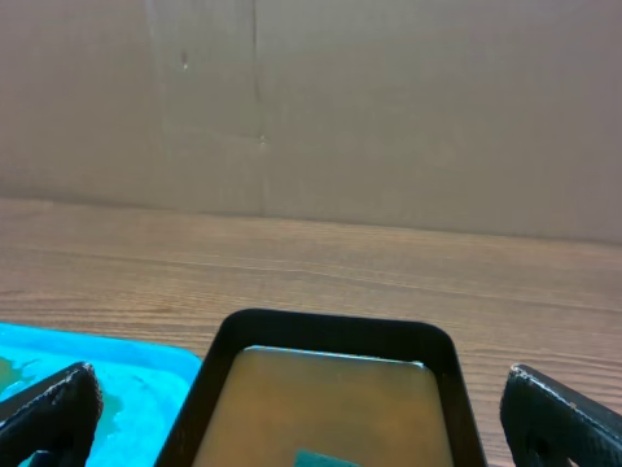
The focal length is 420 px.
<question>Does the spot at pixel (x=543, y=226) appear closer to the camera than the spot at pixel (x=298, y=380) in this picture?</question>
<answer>No</answer>
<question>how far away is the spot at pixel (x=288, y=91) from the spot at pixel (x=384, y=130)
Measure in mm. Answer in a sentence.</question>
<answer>It comes to 140 mm.</answer>
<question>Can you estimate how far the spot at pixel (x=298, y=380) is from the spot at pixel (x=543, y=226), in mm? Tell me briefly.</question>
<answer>Close to 440 mm.</answer>
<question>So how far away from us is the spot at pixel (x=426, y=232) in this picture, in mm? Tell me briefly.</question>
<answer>Maybe 617 mm.</answer>
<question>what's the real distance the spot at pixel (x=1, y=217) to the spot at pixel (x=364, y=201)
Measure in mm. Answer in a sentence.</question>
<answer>I'd say 570 mm.</answer>
